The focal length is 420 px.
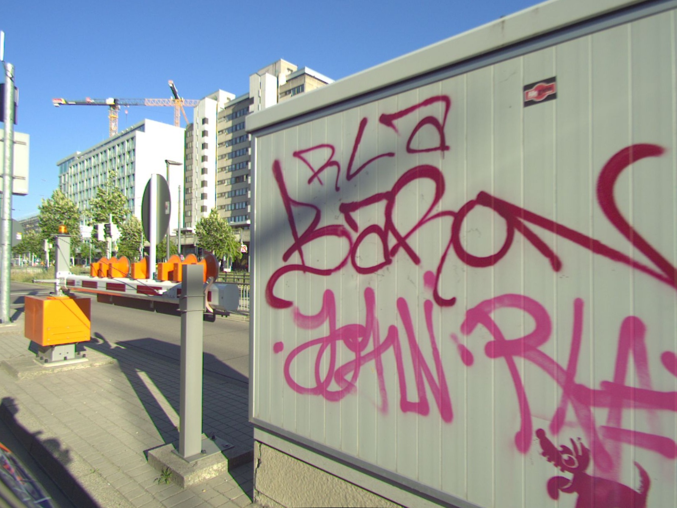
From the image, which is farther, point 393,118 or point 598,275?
point 393,118

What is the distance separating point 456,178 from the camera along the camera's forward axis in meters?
1.36

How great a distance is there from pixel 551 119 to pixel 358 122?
0.69m

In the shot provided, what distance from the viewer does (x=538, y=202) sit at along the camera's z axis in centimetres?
125

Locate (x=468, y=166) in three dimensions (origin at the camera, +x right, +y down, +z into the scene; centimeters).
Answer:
(41, -27, 134)

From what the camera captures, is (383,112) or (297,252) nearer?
(383,112)

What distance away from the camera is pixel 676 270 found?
1085 millimetres

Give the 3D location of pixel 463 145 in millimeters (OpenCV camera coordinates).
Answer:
(460, -387, 1549)

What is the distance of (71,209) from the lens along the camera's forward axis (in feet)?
99.6

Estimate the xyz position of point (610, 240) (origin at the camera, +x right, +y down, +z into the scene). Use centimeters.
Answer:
(75, -4, 116)

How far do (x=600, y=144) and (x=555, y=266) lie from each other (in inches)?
13.9

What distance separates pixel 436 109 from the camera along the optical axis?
1.44m

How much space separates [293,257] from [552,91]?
4.16ft

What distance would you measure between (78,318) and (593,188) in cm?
1224

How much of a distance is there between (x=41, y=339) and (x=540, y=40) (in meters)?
8.40

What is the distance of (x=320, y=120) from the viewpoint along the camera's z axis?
70.6 inches

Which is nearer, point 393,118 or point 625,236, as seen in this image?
point 625,236

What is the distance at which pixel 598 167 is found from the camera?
1193 millimetres

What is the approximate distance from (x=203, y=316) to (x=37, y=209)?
82.5 feet

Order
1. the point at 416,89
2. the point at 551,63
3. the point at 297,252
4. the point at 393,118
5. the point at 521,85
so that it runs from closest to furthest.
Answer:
the point at 551,63
the point at 521,85
the point at 416,89
the point at 393,118
the point at 297,252

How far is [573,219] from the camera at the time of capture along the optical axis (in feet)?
3.99

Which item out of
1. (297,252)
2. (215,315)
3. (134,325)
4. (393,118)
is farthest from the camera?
(215,315)

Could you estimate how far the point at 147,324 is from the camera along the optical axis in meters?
9.87
